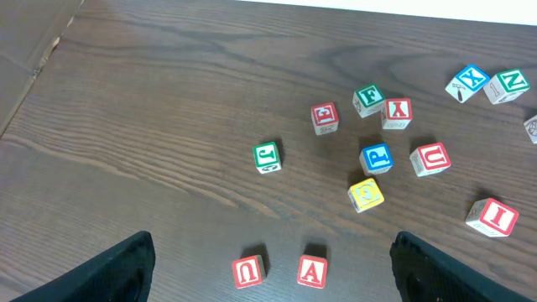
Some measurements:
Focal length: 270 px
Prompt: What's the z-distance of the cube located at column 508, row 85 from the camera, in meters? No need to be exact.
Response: ~0.33 m

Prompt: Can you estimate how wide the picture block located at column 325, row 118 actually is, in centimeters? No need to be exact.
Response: ~3 cm

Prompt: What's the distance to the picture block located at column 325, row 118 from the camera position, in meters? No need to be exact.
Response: ~0.36 m

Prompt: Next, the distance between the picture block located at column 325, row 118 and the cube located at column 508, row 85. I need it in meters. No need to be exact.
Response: ~0.23 m

